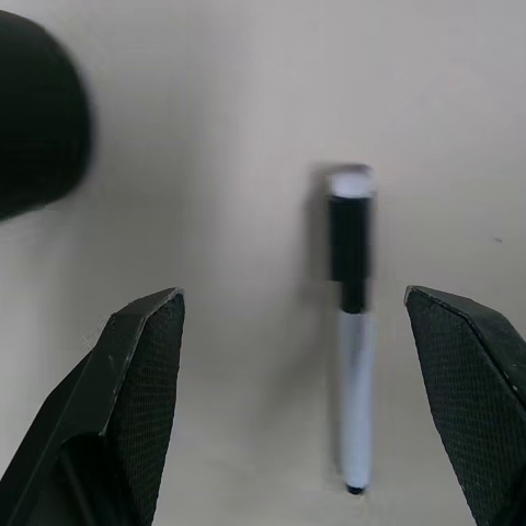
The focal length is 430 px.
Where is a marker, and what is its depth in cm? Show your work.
Location: (351, 192)
Edge pixels: (338, 330), (376, 330)
Size in pixels = 376 − 338 = 38 px
True size ≈ 1.0 cm
Distance = focal length × true size / size in pixels = 430 × 1.0 / 38 = 11.3 cm
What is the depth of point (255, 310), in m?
0.135
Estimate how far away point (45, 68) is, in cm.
12.0
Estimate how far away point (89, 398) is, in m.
0.063
